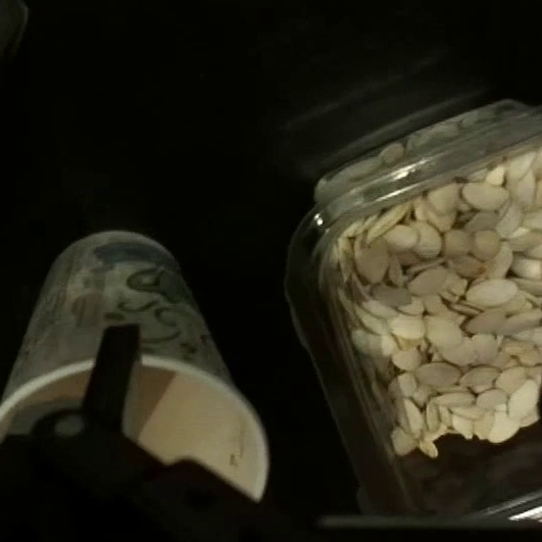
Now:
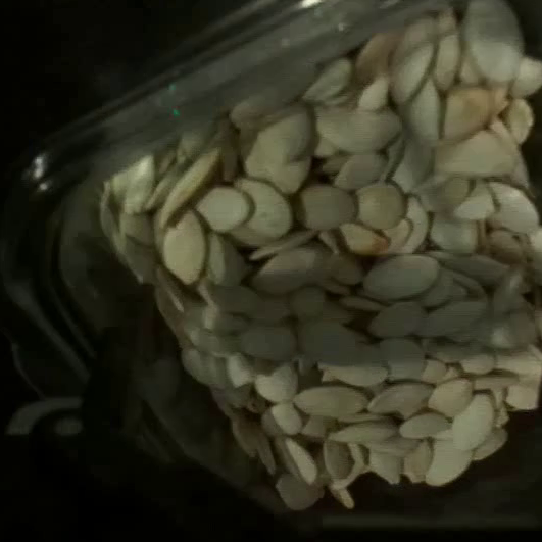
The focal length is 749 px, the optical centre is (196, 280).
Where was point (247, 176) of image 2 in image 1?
[417, 219]
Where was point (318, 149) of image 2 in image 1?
[461, 206]
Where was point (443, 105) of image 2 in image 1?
[536, 186]
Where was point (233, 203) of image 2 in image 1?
[407, 235]
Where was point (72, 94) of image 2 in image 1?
[295, 160]
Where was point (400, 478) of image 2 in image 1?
[472, 435]
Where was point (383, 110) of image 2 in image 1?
[500, 186]
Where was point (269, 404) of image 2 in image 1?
[399, 372]
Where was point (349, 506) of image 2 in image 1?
[433, 456]
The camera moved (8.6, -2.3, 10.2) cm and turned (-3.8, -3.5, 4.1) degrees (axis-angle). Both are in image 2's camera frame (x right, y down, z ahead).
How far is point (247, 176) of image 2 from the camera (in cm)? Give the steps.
Same point in image 1: (417, 219)
Lens distortion: small
Without the rotation = (417, 219) rotated by (3.8, 3.5, -4.1) degrees = (463, 149)
Parallax in x = 463 - 247 = 216 px
Pixels from centre = 463 - 196 = 267 px
Depth = (focal length * move right - pixels from centre * move ahead) / parallax = (749 * 8.6 - 267 * 10.2) / 216 = (6441.4 - 2723.4) / 216 = 3718 / 216 = 17.2 cm
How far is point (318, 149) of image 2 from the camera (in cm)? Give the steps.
Same point in image 1: (461, 206)
Lens distortion: small
Without the rotation = (461, 206) rotated by (3.8, 3.5, -4.1) degrees = (509, 132)
Parallax in x = 509 - 318 = 191 px
Pixels from centre = 509 - 196 = 313 px
Depth = (focal length * move right - pixels from centre * move ahead) / parallax = (749 * 8.6 - 313 * 10.2) / 191 = (6441.4 - 3192.6) / 191 = 3248.8 / 191 = 17.0 cm
